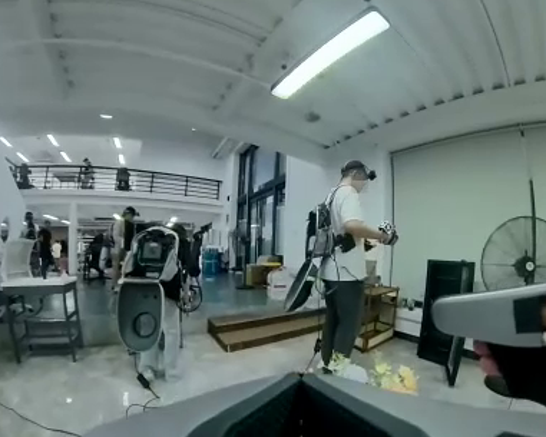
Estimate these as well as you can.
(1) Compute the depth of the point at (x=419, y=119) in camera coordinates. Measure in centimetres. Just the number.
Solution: 238.0
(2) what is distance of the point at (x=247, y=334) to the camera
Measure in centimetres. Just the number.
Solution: 220.6
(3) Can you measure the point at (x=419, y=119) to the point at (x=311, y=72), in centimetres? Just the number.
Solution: 164.3
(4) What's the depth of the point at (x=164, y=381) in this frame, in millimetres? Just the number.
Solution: 1313
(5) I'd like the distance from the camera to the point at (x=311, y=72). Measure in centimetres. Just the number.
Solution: 168.7
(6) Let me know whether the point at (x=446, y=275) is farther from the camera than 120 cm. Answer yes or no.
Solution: Yes
